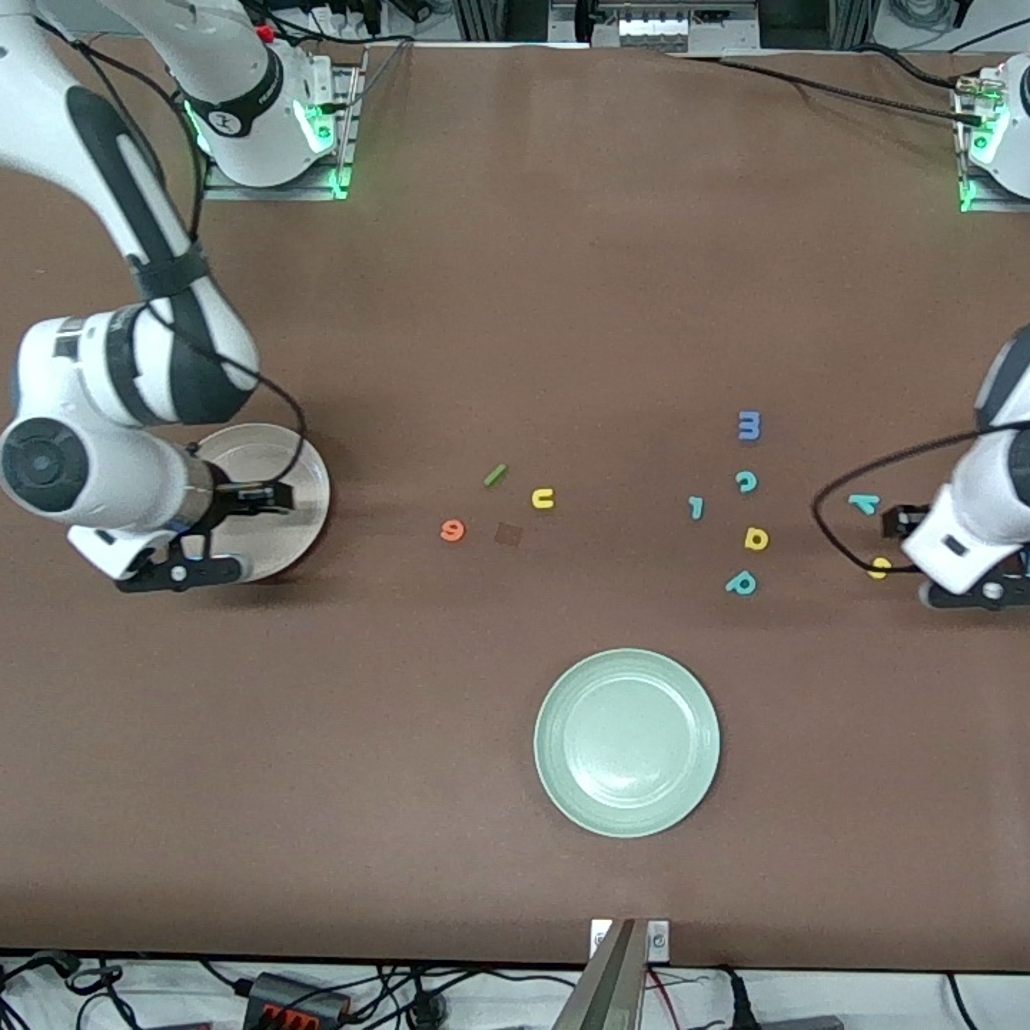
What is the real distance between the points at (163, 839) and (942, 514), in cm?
86.3
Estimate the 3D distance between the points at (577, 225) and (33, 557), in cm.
77.9
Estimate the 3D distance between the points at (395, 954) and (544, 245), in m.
0.867
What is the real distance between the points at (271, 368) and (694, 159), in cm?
62.6
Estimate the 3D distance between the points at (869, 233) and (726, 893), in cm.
84.3
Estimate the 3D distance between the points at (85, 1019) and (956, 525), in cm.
98.7
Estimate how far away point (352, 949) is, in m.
0.966
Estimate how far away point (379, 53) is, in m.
1.334
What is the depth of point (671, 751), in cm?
102.5
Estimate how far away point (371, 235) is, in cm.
124.3
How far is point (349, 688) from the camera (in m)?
1.049
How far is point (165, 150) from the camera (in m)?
1.279
